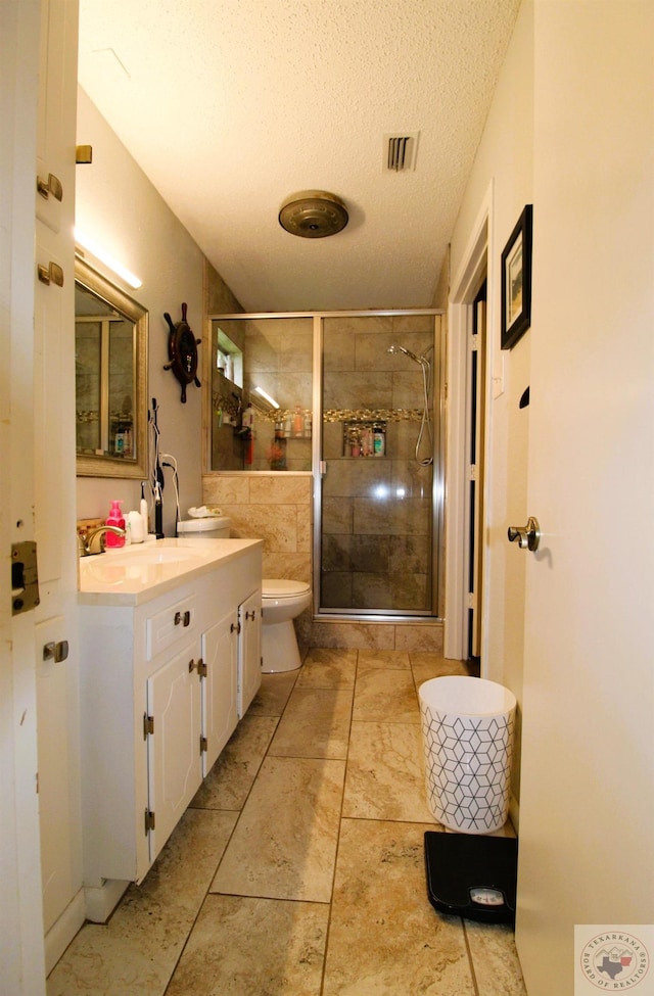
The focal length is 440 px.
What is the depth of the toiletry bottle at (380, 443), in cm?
335.0
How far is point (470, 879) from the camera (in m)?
1.116
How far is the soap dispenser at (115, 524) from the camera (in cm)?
170.8
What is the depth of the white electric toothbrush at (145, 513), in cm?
194.7
